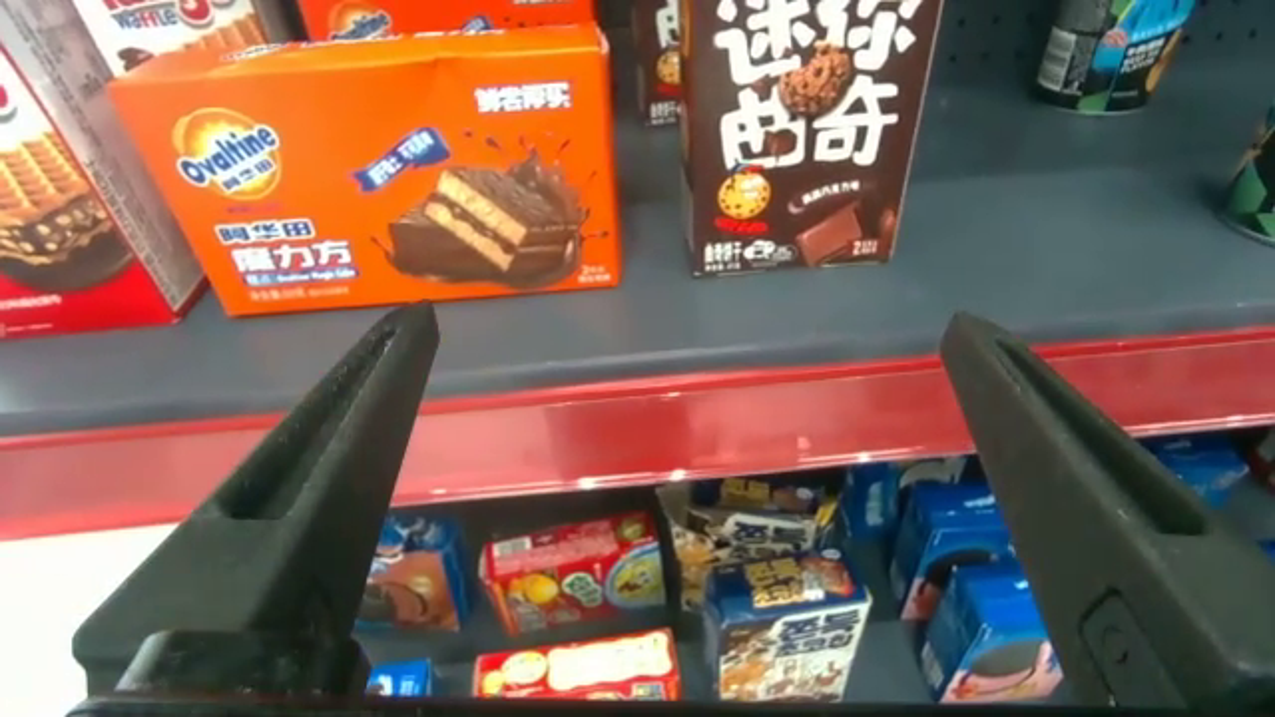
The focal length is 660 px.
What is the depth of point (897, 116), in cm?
25.8
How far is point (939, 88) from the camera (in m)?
0.489
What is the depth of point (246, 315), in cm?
28.2
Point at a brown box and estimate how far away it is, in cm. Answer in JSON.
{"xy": [809, 130], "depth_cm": 25.6}
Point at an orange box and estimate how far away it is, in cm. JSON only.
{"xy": [379, 170], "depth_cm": 24.6}
